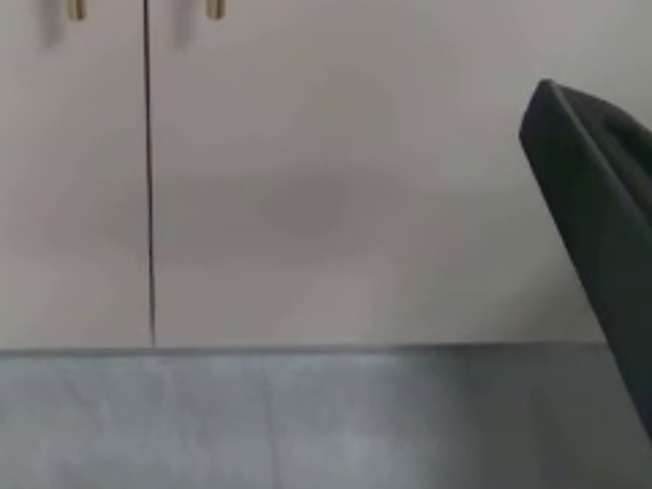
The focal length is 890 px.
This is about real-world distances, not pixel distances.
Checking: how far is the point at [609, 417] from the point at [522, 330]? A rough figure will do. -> Roughly 175 mm
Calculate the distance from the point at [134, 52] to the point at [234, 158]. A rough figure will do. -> Roughly 126 mm
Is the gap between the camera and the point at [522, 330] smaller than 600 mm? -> No
